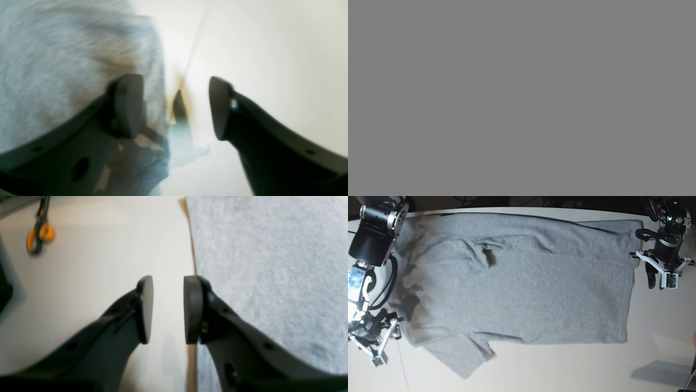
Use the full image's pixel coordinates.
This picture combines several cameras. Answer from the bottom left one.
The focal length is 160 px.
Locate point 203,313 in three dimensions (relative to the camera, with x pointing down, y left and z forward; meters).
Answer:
(0.011, -0.017, 0.092)

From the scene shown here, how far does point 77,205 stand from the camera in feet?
1.279

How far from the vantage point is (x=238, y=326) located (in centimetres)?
7.1

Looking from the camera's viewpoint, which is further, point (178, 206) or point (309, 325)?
point (178, 206)

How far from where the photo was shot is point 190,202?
0.275 meters

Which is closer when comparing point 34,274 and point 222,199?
point 222,199

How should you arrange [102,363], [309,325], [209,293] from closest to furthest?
1. [102,363]
2. [209,293]
3. [309,325]

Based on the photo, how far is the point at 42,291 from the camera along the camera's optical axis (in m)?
0.344

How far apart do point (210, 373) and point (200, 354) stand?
2.4 centimetres

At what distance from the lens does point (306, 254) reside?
0.647 feet

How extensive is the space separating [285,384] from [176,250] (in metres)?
0.243

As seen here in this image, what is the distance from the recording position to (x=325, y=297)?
0.591 ft

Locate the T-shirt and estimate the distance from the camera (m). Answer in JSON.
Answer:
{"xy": [275, 259], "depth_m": 0.208}

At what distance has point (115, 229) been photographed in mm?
325

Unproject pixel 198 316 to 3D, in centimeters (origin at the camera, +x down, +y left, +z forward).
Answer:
(1.2, -1.4, 9.1)

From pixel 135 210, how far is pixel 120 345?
0.313 metres

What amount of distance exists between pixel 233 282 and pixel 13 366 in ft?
1.440

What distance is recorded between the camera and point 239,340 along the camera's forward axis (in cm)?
6.7
